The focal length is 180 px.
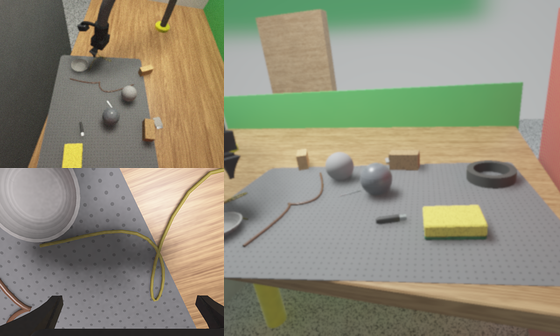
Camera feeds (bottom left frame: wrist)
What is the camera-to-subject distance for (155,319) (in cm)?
20.5

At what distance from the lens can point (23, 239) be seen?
15.5cm

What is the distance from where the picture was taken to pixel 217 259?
0.177m

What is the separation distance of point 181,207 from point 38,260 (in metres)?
0.147

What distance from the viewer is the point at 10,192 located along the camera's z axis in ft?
0.503

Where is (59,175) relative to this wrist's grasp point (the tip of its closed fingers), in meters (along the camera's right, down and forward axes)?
(-0.054, -0.093, 0.037)

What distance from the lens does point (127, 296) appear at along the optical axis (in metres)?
0.194

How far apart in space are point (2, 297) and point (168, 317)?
190 mm

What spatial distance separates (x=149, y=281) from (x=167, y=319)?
0.184 feet

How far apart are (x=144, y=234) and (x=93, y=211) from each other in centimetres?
5.3

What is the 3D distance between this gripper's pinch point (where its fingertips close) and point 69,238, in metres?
0.089

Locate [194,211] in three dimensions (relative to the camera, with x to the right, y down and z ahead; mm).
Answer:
(74, -37, 160)

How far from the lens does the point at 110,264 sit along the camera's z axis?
18.1cm

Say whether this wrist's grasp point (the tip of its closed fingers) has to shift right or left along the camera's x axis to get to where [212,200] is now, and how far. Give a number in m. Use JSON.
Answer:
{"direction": "right", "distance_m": 0.078}

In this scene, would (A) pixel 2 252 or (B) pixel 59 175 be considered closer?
(B) pixel 59 175

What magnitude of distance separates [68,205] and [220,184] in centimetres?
13.1

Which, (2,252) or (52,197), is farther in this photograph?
(2,252)

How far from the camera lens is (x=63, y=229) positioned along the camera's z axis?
15.0 cm

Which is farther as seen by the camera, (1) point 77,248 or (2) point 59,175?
(1) point 77,248

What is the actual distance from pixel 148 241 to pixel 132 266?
0.031 metres

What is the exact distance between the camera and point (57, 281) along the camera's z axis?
0.189 metres

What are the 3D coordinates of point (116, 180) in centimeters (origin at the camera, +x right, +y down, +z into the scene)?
(0.4, -6.1, 15.2)

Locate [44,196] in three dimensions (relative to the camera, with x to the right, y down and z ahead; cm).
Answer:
(-5.9, -4.8, 15.4)

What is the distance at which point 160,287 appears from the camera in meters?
0.189
